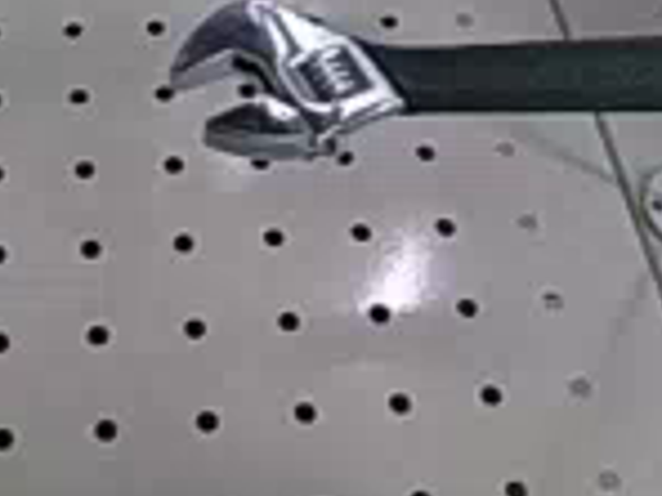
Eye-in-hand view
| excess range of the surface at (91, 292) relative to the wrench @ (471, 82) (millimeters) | 48 |
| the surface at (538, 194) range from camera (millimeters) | 341 |
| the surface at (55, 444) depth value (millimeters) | 262 |
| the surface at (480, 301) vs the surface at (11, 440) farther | surface at (480, 301) |
